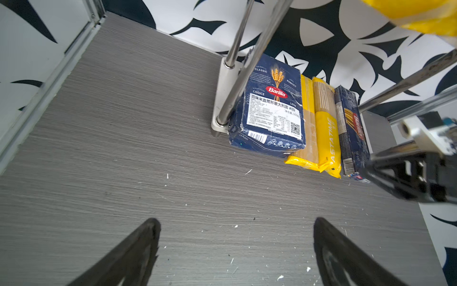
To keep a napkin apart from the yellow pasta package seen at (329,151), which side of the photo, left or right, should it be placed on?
left
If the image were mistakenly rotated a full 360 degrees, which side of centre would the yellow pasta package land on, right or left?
right
